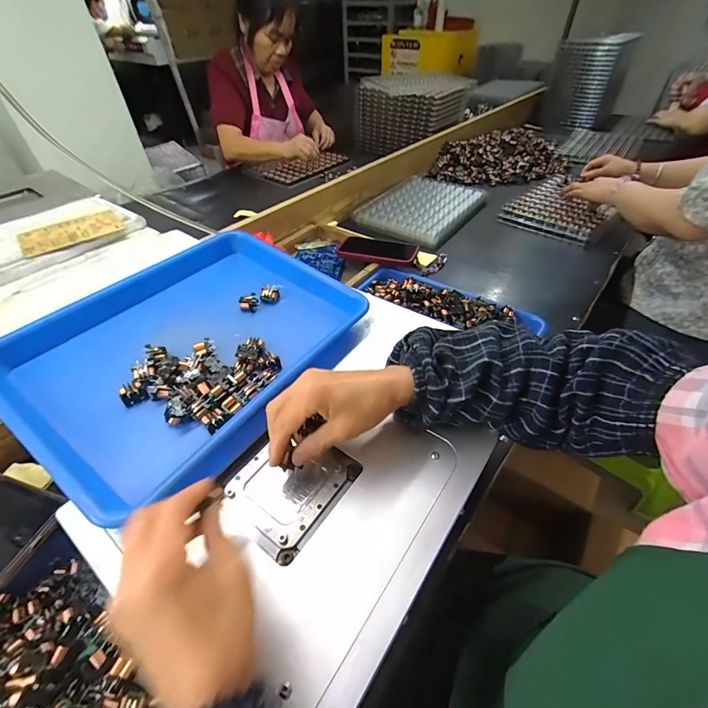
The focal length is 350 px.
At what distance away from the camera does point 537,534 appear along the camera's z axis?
89.4 centimetres

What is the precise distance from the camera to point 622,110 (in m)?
1.74

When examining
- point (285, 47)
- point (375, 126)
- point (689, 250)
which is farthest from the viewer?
point (375, 126)

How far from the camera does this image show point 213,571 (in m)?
0.19

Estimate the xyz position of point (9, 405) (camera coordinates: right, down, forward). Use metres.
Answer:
(-0.294, 0.044, 0.301)

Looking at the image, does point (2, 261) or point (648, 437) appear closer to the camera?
point (648, 437)

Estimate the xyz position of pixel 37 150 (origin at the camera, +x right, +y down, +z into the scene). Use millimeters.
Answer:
(-1250, -806, 1395)

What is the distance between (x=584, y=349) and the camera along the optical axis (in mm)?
300

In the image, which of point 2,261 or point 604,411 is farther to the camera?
point 2,261

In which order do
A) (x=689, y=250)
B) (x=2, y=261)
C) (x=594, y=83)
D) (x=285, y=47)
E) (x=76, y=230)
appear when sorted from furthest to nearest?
1. (x=594, y=83)
2. (x=285, y=47)
3. (x=689, y=250)
4. (x=76, y=230)
5. (x=2, y=261)

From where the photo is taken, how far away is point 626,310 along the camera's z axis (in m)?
0.86

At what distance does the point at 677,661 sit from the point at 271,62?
1587mm

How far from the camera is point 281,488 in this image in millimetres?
299

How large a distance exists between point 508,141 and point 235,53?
38.13 inches

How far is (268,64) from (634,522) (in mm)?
1713

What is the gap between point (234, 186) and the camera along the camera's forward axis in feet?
3.90

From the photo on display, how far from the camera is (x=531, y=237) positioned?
874 millimetres

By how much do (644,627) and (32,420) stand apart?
45.1 centimetres

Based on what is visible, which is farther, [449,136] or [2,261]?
[449,136]

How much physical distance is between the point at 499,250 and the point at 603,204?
0.969 ft

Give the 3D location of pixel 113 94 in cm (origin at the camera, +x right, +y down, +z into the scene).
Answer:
(-100.2, -108.4, 147.2)

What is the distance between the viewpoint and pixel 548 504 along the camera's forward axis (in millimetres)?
906

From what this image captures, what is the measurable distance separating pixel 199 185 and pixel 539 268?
1055 millimetres
